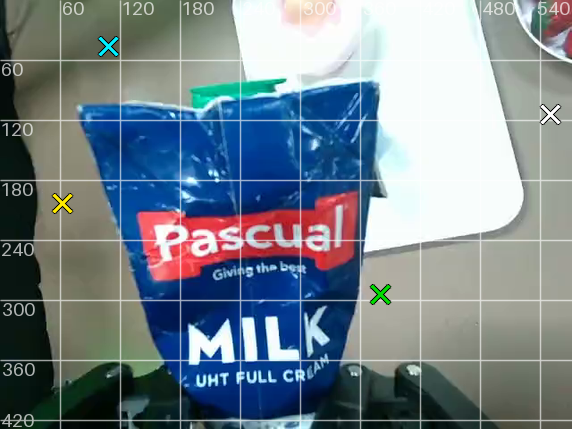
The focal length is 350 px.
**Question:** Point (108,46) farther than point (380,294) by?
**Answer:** 19.7 centimeters

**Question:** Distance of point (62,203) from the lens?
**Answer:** 67.5 centimeters

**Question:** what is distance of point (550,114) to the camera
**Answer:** 32.0 centimeters

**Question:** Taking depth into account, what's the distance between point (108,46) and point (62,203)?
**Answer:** 31.0 centimeters

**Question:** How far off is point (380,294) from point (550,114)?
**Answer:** 24.4 centimeters

